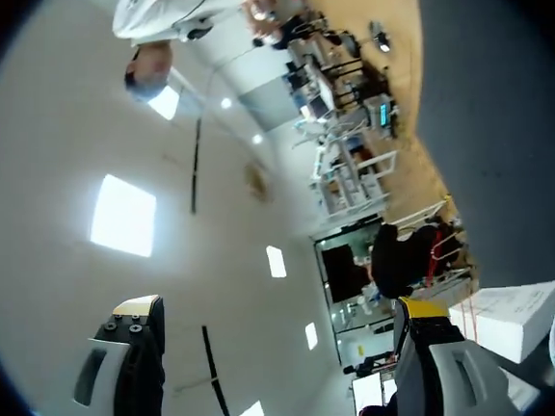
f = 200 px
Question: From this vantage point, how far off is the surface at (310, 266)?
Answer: Estimated at 563.3 cm.

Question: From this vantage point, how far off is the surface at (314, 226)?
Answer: Estimated at 503.9 cm.

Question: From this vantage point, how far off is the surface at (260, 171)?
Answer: Estimated at 478.2 cm.

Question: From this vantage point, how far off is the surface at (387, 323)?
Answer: Estimated at 444.1 cm.

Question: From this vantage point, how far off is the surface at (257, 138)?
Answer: Estimated at 546.8 cm.

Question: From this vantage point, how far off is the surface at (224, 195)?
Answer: Estimated at 304.0 cm.

